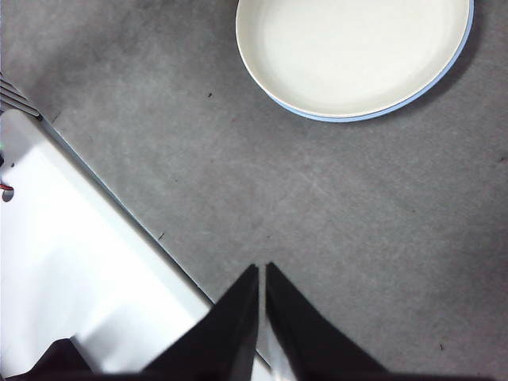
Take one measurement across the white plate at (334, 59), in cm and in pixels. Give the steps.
Real span: about 18.2 cm
Edge pixels: (244, 60), (454, 60)
Apparent span = 454 - 244 = 210 px
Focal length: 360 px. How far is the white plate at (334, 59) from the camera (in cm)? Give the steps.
Distance = focal length * real span / apparent span = 360 * 18.2 / 210 = 31.2 cm
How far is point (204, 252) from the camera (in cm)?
34.7
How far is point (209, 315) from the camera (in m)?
0.087
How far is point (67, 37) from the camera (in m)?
0.472
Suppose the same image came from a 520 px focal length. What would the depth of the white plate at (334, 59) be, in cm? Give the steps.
Distance = focal length * real span / apparent span = 520 * 18.2 / 210 = 45.1 cm
